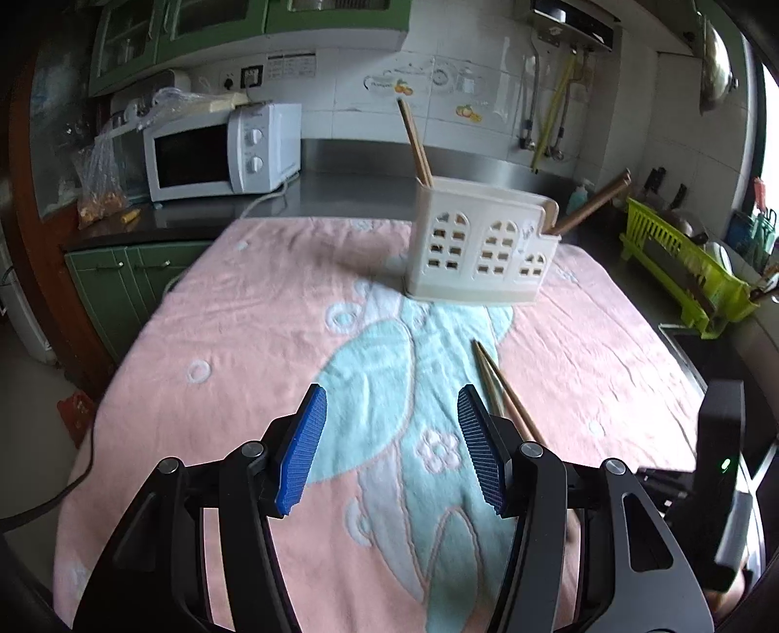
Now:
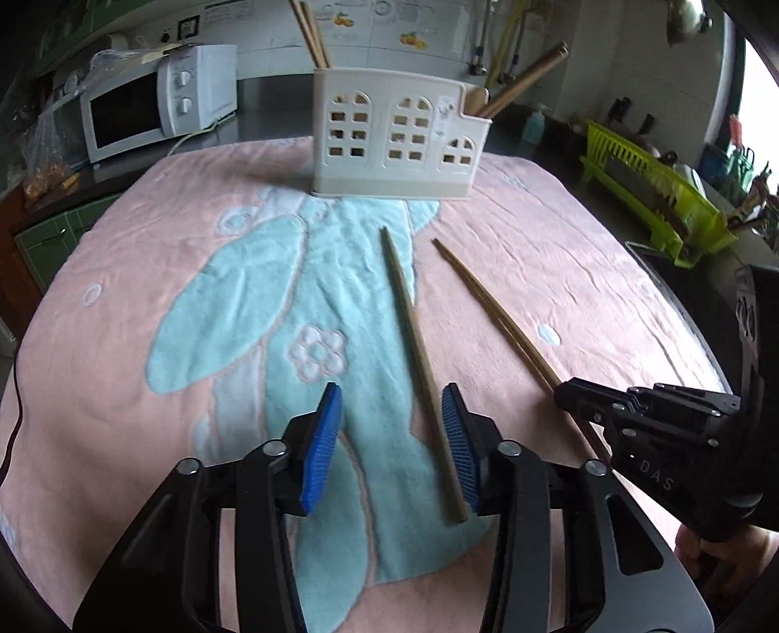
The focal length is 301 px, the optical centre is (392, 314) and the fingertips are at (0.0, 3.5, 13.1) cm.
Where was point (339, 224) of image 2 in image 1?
[438, 333]
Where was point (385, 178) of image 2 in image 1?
[472, 288]
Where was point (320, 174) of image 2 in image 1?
[416, 280]
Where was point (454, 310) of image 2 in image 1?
[532, 414]
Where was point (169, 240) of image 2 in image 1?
[279, 330]
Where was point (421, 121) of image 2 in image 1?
[507, 241]
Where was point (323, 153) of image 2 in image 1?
[422, 263]
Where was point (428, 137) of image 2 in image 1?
[511, 255]
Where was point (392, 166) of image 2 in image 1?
[479, 278]
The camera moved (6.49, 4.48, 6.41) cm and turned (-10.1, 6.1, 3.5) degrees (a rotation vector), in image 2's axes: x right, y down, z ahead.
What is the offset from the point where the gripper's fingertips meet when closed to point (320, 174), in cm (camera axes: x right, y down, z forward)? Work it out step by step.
In image 1: (416, 280)
Lens distortion: too large to triangulate
Depth ≈ 29.2 cm
Right of the camera ≈ -7.8 cm
Down from the camera ≈ -15.1 cm
From the fingertips = (right, down, depth) - fingertips = (-7.8, -15.1, 29.2) - (0.0, 3.5, 13.1) = (-7.8, -18.6, 16.1) cm
Is that point where the fingertips would close? no
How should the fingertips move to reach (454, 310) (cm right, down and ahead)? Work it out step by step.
In image 1: (532, 414)
Lens distortion: too large to triangulate
Depth ≈ 21.8 cm
Right of the camera = (x - centre x) · depth / focal length = (454 - 392) · 21.8 / 301 = 4.5 cm
Down from the camera = (y - centre y) · depth / focal length = (310 - 314) · 21.8 / 301 = -0.3 cm
From the fingertips = (right, down, depth) - fingertips = (4.5, -0.3, 21.8) - (0.0, 3.5, 13.1) = (4.5, -3.8, 8.7) cm
Is that point where the fingertips would close? no
